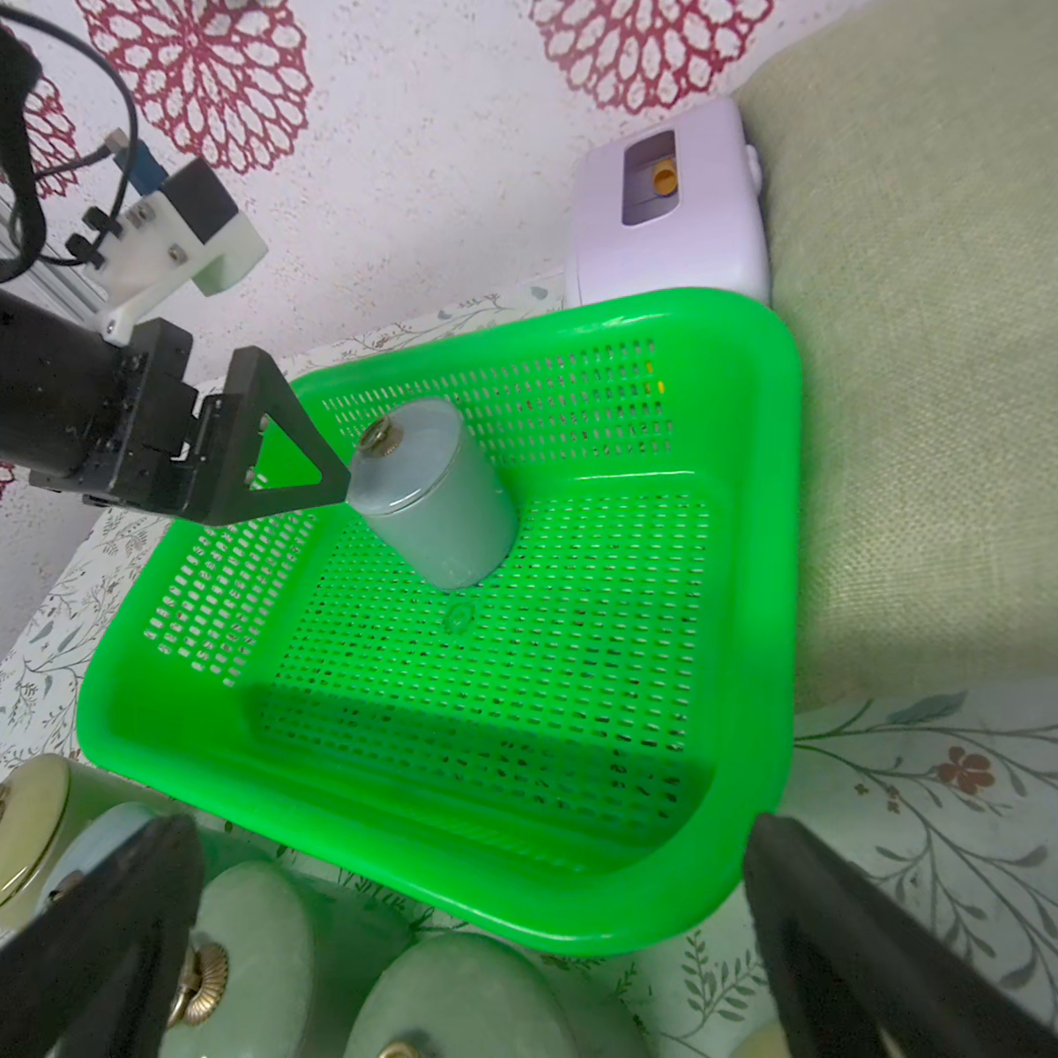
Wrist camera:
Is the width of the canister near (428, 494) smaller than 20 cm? Yes.
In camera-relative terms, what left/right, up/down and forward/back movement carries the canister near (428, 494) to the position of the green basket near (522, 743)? 4.9 cm to the right, 12.1 cm down and 0.8 cm back.
